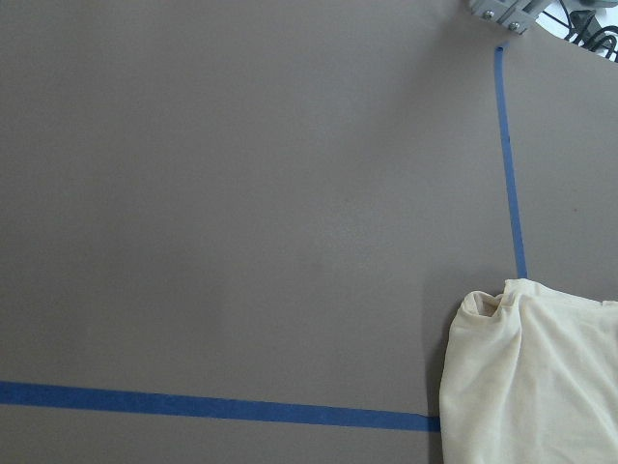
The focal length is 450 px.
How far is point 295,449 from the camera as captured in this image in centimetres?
24.8

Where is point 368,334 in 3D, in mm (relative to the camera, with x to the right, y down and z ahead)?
(38, 64, 288)

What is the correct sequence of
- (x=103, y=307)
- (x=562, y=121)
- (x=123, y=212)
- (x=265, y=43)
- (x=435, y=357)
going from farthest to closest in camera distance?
(x=562, y=121) → (x=265, y=43) → (x=435, y=357) → (x=123, y=212) → (x=103, y=307)

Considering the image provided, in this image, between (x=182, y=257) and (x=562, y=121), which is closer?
(x=182, y=257)

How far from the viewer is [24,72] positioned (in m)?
0.263

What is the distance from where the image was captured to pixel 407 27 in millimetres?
402

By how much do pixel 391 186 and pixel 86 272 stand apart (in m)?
0.212

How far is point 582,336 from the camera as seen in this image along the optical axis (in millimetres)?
338

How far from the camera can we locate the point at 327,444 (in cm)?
25.5

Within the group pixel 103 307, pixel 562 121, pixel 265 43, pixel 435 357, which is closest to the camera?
pixel 103 307

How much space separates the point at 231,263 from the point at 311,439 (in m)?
0.110

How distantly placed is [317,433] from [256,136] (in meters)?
0.191

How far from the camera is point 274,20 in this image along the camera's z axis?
347mm

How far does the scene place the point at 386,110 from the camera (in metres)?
0.359

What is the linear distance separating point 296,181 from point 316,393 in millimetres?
137

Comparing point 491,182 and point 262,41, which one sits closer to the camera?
point 262,41

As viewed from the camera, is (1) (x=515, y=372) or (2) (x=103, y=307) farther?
(1) (x=515, y=372)

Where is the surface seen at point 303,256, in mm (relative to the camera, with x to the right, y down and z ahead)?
(-4, 14, 289)

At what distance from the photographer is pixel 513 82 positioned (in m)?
0.432

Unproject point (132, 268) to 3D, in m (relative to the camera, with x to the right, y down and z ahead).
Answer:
(-0.098, 0.019, 0.249)

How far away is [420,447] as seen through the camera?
27.6cm

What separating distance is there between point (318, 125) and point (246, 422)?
205 millimetres

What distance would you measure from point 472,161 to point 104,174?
28.1 centimetres
